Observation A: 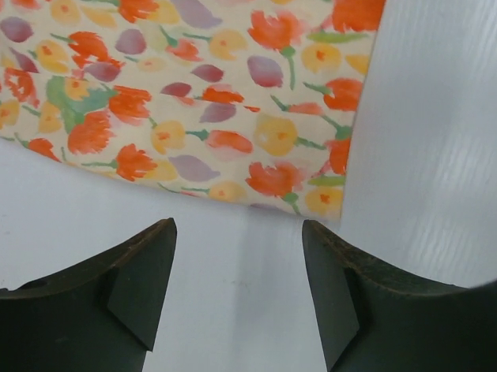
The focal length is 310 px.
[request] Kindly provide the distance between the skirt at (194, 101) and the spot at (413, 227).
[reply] 18.7 cm
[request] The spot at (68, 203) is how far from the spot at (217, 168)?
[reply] 17.7 cm
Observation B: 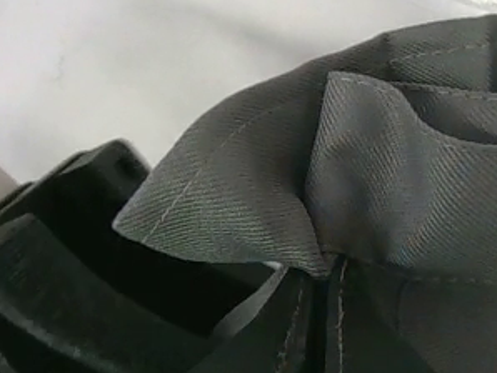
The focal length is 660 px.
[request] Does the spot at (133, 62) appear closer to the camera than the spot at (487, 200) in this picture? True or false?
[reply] False
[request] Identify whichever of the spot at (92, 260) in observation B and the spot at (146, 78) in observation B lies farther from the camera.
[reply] The spot at (146, 78) in observation B
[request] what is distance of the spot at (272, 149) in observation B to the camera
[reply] 13.8 cm
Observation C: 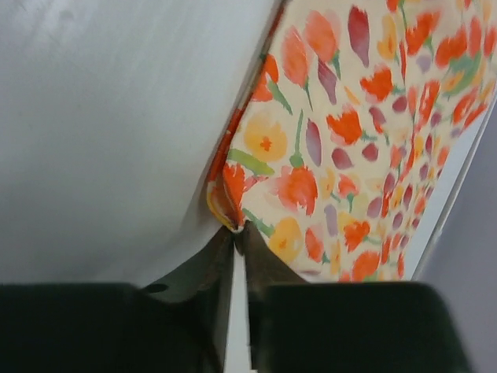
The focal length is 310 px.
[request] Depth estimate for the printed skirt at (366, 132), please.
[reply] 21.5 cm
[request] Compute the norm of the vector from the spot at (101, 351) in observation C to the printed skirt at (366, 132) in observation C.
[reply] 21.5 cm
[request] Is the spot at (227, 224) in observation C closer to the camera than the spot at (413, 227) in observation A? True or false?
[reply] True
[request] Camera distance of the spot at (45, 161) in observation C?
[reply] 10.0 cm
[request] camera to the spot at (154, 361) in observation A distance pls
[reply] 30.3 cm
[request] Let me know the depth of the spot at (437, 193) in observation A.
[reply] 20.5 cm
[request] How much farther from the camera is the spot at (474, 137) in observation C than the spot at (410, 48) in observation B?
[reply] 33.3 cm
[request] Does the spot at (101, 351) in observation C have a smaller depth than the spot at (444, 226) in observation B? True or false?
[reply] True
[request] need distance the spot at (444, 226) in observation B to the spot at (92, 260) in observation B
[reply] 9.2 cm
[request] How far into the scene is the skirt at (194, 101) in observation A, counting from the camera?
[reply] 24.3 cm
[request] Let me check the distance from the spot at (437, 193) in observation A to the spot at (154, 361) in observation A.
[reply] 29.5 cm
